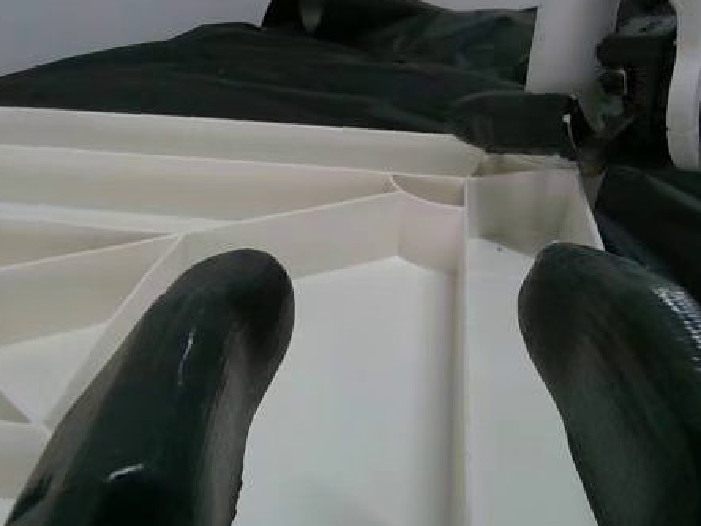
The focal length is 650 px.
Between the spot at pixel (106,376) and the spot at pixel (641,136), the one closer to the camera is the spot at pixel (106,376).
Between the spot at pixel (584,425) and the spot at pixel (365,525), the one closer to the camera is the spot at pixel (584,425).
Between the spot at pixel (84,206) and the spot at pixel (412,101), the one closer to the camera is the spot at pixel (84,206).
